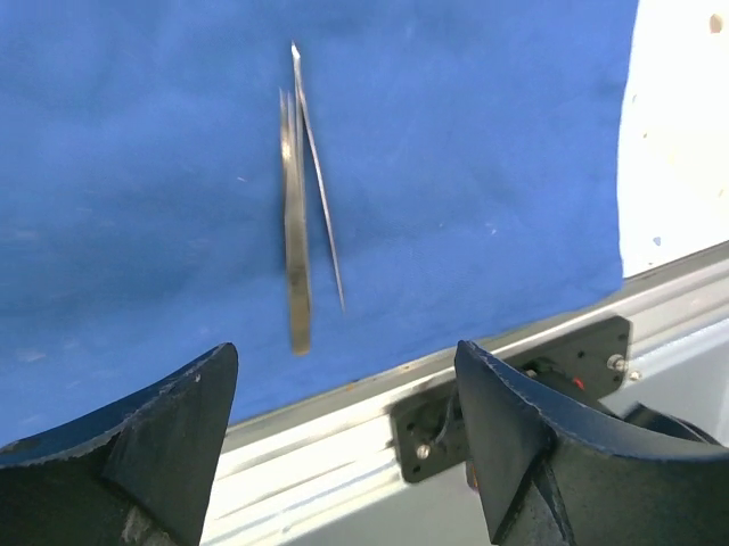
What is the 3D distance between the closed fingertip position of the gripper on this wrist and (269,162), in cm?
10.3

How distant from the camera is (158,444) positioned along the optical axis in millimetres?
91

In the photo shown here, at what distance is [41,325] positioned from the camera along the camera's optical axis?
0.193 m

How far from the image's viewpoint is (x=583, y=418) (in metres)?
0.084

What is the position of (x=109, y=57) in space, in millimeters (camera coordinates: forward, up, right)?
(167, 83, -99)

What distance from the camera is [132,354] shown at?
21.3cm

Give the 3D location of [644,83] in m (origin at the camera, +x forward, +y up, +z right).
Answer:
(0.276, 0.122, 0.171)

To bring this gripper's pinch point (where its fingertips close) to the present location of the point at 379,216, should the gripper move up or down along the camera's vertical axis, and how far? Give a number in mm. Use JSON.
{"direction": "up", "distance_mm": 56}

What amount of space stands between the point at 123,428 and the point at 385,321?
7.34 inches

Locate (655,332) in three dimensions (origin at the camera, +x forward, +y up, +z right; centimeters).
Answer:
(37.0, -4.7, 23.8)

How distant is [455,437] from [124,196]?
253mm

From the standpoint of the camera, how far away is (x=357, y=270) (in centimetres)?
24.2

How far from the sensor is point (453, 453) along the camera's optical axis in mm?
319

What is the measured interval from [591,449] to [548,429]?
1.5 cm

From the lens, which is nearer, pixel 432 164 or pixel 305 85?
pixel 305 85

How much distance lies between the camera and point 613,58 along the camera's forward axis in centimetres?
25.0

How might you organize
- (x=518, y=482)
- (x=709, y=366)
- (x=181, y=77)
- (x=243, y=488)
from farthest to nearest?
1. (x=709, y=366)
2. (x=243, y=488)
3. (x=181, y=77)
4. (x=518, y=482)

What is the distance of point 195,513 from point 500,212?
0.709ft

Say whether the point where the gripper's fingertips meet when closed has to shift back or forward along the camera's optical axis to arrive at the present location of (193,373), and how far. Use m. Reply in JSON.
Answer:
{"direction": "back", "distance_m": 0.034}

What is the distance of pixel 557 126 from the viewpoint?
0.255 meters

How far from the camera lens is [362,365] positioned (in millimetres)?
265

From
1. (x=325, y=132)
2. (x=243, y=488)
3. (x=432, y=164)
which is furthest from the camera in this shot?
(x=243, y=488)

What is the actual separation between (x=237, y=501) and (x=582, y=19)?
0.339 m

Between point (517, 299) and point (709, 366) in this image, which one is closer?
point (517, 299)

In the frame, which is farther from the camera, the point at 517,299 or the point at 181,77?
the point at 517,299

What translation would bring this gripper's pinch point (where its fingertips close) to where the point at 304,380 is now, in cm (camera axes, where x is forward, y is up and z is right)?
(10.6, -3.5, -3.0)

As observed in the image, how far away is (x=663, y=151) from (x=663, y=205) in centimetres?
4.1
